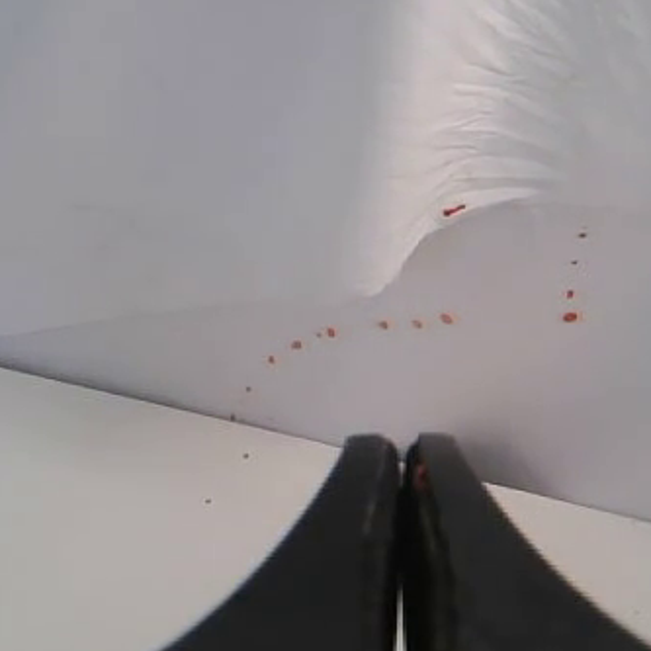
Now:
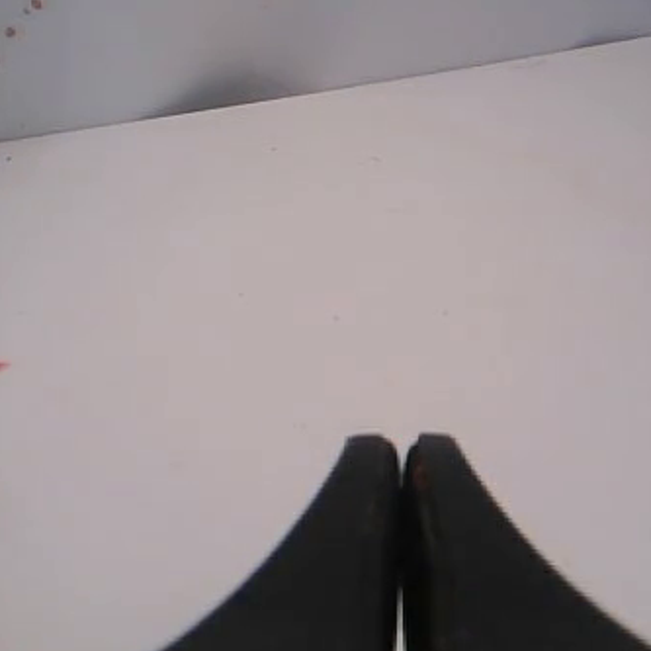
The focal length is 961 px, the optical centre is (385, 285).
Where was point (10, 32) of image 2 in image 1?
[296, 345]
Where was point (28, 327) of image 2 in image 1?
out of view
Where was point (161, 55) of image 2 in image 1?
[425, 412]
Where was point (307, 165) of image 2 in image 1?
hidden
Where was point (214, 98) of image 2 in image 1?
hidden
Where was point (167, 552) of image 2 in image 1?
out of view
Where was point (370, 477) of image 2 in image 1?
on the gripper
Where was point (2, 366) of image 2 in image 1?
out of view
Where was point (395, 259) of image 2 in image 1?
out of view
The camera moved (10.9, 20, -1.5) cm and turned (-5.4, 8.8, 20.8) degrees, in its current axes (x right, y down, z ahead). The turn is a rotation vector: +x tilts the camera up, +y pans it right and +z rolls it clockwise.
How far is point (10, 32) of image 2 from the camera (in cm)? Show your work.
Same point in image 1: (296, 345)
Lens distortion: small
Corrected for the turn = (296, 345) rotated by (5.4, -8.8, -20.8) degrees = (159, 312)
Disparity in y = 312 - 32 = 280 px
Pixels from centre = 312 - 285 = 27 px
Depth = (focal length * move down - pixels from centre * move ahead) / disparity = (961 * 20 - 27 * (-1.5)) / 280 = (19220 - (-40.5)) / 280 = 19260.5 / 280 = 68.8 cm
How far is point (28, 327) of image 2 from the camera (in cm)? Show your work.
Same point in image 1: out of view, so can't triangulate
Depth: about 51.0 cm
